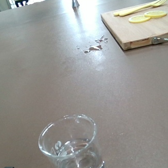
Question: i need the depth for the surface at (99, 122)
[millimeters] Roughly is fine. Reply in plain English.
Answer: Its depth is about 248 millimetres.

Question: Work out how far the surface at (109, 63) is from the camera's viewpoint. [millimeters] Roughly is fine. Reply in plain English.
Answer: Looks like 391 millimetres.

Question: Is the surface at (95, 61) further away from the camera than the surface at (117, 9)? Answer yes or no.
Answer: no

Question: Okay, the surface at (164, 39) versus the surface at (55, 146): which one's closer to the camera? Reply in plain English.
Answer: Pretty sure it's the surface at (55, 146).

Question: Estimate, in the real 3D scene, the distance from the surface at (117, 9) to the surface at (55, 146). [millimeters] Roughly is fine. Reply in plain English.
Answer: Close to 722 millimetres.

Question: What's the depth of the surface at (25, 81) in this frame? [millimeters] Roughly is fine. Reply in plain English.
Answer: Roughly 407 millimetres from the viewpoint.

